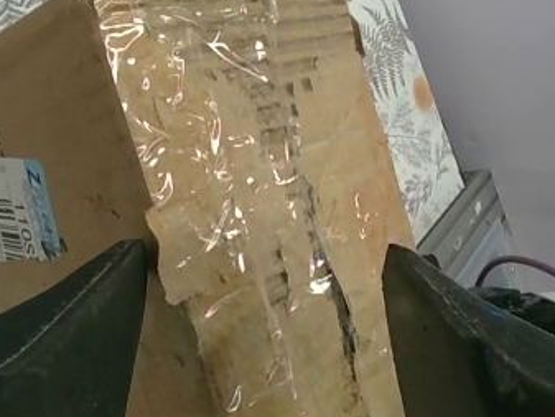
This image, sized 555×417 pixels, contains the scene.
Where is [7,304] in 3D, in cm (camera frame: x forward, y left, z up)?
(20.5, 8.6, -3.0)

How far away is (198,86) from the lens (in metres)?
0.16

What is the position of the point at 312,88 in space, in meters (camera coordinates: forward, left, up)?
(0.191, -0.010, 0.036)

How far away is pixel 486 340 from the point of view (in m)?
0.09

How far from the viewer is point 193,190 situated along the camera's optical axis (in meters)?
0.15

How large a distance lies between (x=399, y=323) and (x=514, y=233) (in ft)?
2.42

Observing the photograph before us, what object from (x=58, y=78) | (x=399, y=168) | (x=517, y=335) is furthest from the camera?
(x=399, y=168)

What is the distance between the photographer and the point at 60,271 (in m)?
0.18

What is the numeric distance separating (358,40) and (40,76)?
105 millimetres

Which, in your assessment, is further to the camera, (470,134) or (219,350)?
(470,134)

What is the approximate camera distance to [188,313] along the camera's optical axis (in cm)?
14.5

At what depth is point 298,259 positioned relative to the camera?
0.18 metres

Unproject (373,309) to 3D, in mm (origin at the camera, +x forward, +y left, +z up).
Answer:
(202, -30, -31)

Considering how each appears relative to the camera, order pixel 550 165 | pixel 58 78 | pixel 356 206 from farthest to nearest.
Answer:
pixel 550 165, pixel 356 206, pixel 58 78

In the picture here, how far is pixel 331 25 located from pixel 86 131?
0.09 m

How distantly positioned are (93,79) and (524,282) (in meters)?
0.79

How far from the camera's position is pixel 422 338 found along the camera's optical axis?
0.11 meters

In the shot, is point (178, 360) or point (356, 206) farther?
point (356, 206)

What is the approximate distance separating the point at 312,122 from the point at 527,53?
0.59 metres

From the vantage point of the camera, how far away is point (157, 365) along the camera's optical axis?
0.519 feet

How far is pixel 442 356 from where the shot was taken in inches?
3.86

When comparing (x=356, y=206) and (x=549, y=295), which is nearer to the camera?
(x=356, y=206)
